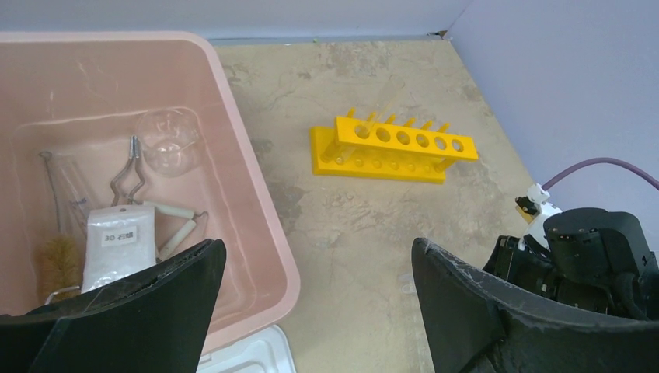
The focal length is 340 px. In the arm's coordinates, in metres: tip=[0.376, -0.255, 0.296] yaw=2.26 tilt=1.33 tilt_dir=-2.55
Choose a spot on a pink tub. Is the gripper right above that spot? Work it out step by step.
Pink tub: at (256, 195)
Spot straight below the gripper: (250, 307)
Offset right in the picture: about -0.013 m
Offset up in the picture: about 0.083 m
Picture right, in the arm's axes = (cos(yaw), sin(yaw)) = (cos(2.26), sin(2.26)) = (-0.636, 0.772)
Picture up, in the arm's axes = (-sin(yaw), cos(yaw)) = (-0.772, -0.636)
Move = offset right * picture right + offset up * picture up = -0.013 * (-0.636, 0.772) + 0.083 * (-0.772, -0.636) = (-0.056, -0.063) m
Target = tip + move = (0.376, -0.255) + (-0.056, -0.063) = (0.320, -0.318) m
Length of the move = sqrt((-0.056)^2 + (-0.063)^2) = 0.084 m
Lined up (within 0.02 m)? 0.084 >= 0.02, so no
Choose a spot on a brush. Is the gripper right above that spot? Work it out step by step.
Brush: at (58, 260)
Spot straight below the gripper: (250, 307)
Offset right in the picture: about -0.175 m
Offset up in the picture: about 0.039 m
Picture right, in the arm's axes = (cos(yaw), sin(yaw)) = (cos(2.26), sin(2.26)) = (-0.636, 0.772)
Picture up, in the arm's axes = (-sin(yaw), cos(yaw)) = (-0.772, -0.636)
Move = offset right * picture right + offset up * picture up = -0.175 * (-0.636, 0.772) + 0.039 * (-0.772, -0.636) = (0.081, -0.160) m
Target = tip + move = (0.376, -0.255) + (0.081, -0.160) = (0.457, -0.415) m
Length of the move = sqrt(0.081^2 + (-0.160)^2) = 0.179 m
Lined up (within 0.02 m)? 0.179 >= 0.02, so no
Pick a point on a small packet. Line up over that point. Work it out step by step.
Small packet: at (116, 249)
Spot straight below the gripper: (250, 307)
Offset right in the picture: about -0.126 m
Offset up in the picture: about 0.050 m
Picture right, in the arm's axes = (cos(yaw), sin(yaw)) = (cos(2.26), sin(2.26)) = (-0.636, 0.772)
Picture up, in the arm's axes = (-sin(yaw), cos(yaw)) = (-0.772, -0.636)
Move = offset right * picture right + offset up * picture up = -0.126 * (-0.636, 0.772) + 0.050 * (-0.772, -0.636) = (0.042, -0.129) m
Target = tip + move = (0.376, -0.255) + (0.042, -0.129) = (0.418, -0.384) m
Length of the move = sqrt(0.042^2 + (-0.129)^2) = 0.136 m
Lined up before the move (within 0.02 m)? 0.136 >= 0.02, so no
